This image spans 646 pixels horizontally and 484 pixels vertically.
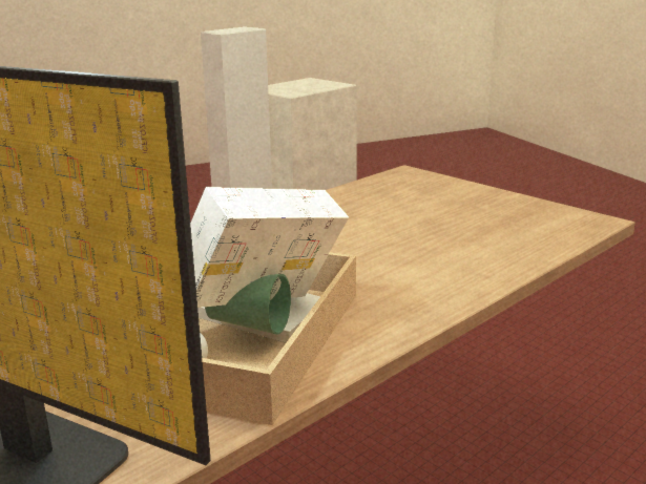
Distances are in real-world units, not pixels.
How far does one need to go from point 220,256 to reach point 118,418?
312 mm

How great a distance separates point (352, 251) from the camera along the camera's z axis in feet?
4.659

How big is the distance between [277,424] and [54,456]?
269 millimetres

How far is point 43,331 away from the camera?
718 mm

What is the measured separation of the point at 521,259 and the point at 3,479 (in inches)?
37.69

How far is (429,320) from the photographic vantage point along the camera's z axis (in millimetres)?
1156

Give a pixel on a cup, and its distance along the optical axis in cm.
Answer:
(256, 306), 102.9 cm

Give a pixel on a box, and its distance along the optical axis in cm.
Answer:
(261, 239), 99.6 cm

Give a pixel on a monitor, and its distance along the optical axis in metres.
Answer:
(41, 276), 0.689 metres

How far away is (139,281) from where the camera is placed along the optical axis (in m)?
0.626

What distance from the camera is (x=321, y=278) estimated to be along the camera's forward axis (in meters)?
1.241

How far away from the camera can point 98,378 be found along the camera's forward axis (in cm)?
70.1

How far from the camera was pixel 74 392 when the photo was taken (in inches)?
28.67

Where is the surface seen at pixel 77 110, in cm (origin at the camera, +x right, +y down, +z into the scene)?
(-20.4, -10.9, 59.0)

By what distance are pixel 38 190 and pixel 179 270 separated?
0.164 meters

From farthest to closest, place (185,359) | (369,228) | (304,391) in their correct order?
(369,228) → (304,391) → (185,359)

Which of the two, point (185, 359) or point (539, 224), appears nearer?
point (185, 359)

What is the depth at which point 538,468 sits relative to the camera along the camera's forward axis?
1.874 m

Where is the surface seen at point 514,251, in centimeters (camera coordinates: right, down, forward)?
(37.1, 1.8, 141.0)

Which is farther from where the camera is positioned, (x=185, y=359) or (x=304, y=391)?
(x=304, y=391)
